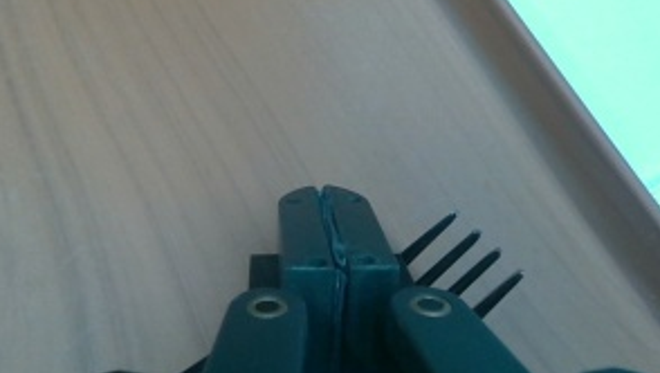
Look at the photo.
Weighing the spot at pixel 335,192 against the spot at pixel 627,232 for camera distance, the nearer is the spot at pixel 335,192.
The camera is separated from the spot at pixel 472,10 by 5 in.
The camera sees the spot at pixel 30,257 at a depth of 4 in.
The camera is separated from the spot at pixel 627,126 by 5 in.
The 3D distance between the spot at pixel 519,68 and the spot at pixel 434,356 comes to 4 in.
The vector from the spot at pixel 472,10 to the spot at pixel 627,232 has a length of 3 in.
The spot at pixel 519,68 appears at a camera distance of 5 in.
